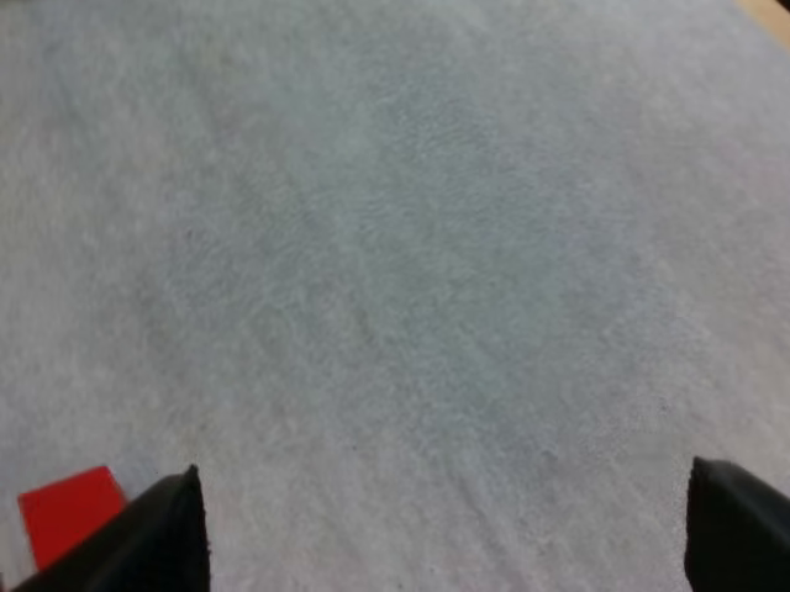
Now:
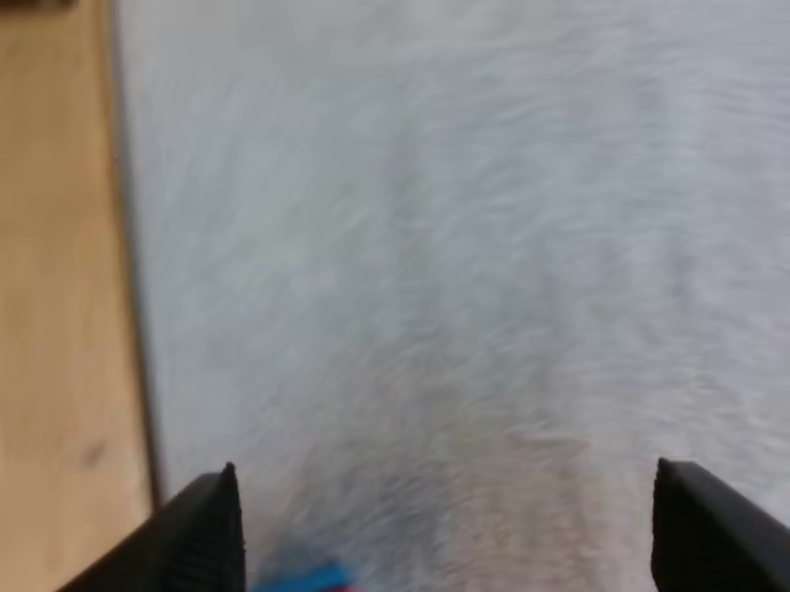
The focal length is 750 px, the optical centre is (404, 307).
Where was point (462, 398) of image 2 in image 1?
[223, 436]
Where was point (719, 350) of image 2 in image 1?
[405, 367]
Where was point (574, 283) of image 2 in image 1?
[295, 344]
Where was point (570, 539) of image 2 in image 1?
[320, 516]
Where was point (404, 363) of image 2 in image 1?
[176, 420]
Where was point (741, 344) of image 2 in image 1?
[420, 360]
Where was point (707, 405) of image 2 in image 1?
[404, 403]
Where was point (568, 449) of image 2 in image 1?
[308, 454]
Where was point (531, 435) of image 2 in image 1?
[279, 450]
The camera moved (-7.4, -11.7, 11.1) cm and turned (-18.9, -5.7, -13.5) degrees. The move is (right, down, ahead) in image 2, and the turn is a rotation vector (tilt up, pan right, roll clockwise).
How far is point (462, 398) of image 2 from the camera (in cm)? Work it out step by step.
In image 1: (223, 436)
Lens distortion: small
Corrected for the turn = (223, 436) rotated by (18.9, 5.7, 13.5) degrees = (304, 152)
Parallax in y = 152 - 398 = -246 px
Pixels from centre = 152 - 307 = -155 px
Depth = (focal length * move down - pixels from centre * move ahead) / parallax = (750 * (-11.7) - (-155) * 11.1) / (-246) = (-8775 - (-1720.5)) / (-246) = -7054.5 / (-246) = 28.7 cm
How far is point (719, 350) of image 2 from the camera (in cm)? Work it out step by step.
In image 1: (405, 367)
Lens distortion: small
Corrected for the turn = (405, 367) rotated by (18.9, 5.7, 13.5) degrees = (496, 125)
Parallax in y = 125 - 350 = -225 px
Pixels from centre = 125 - 307 = -182 px
Depth = (focal length * move down - pixels from centre * move ahead) / parallax = (750 * (-11.7) - (-182) * 11.1) / (-225) = (-8775 - (-2020.2)) / (-225) = -6754.8 / (-225) = 30.0 cm
